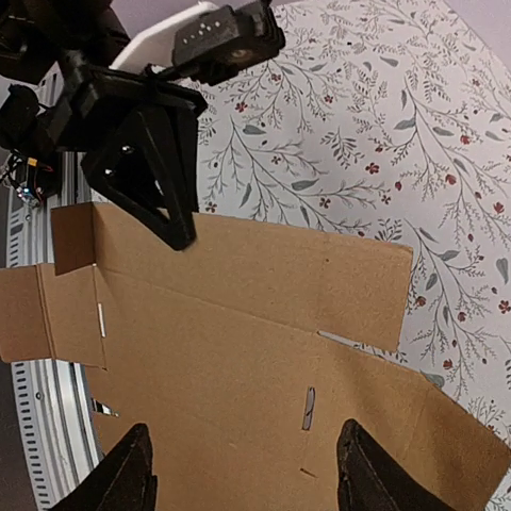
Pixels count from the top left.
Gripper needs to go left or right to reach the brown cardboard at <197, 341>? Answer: Left
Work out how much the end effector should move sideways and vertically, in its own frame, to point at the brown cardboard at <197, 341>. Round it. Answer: Left: 1 inch, then down: 2 inches
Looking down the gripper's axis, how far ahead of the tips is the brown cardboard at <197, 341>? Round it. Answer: 4 inches
